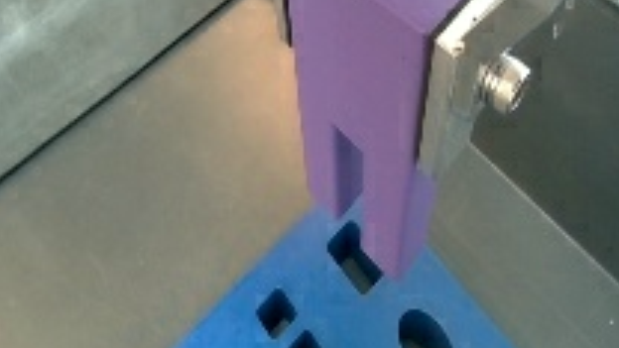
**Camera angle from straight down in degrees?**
34

